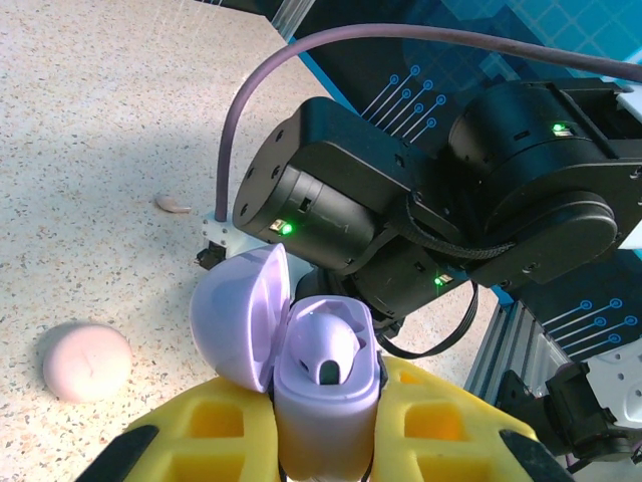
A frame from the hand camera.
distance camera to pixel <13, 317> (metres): 0.245
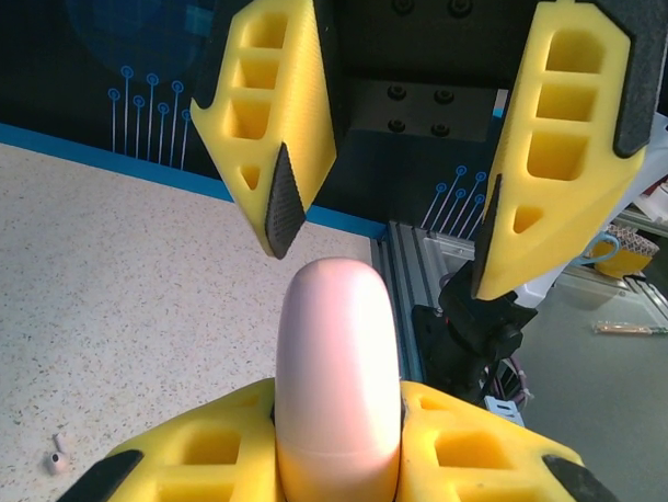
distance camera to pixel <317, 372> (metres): 0.062
